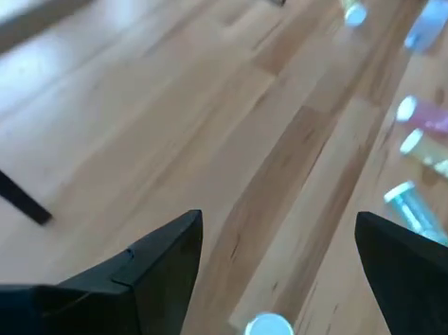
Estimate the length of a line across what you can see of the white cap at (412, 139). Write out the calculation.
Real span ≈ 2.8 cm
Endpoints: (401, 151), (421, 131)
Span in pixels = √((421 - 401)² + (151 - 131)²) = 28 px
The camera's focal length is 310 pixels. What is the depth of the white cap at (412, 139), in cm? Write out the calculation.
Distance from the camera = focal length × real span / span in pixels = 310 × 2.8 / 28 = 31.0 cm
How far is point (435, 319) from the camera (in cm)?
6.9
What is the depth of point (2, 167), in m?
0.249
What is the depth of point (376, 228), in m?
0.092
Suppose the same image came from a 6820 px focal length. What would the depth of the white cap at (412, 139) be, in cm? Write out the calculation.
Distance from the camera = focal length × real span / span in pixels = 6820 × 2.8 / 28 = 682.0 cm
